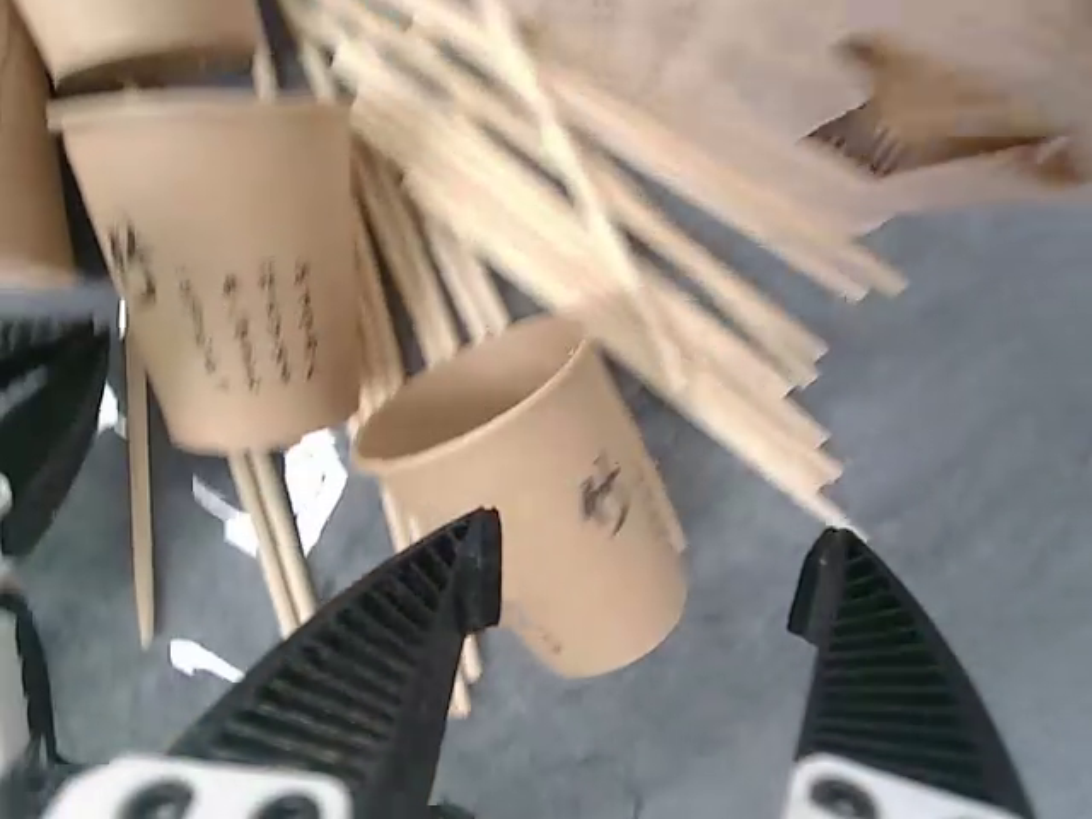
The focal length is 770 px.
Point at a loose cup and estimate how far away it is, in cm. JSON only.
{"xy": [528, 495], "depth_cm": 18.3}
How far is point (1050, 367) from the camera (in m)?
0.258
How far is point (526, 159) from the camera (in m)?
0.246
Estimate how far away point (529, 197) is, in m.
0.247
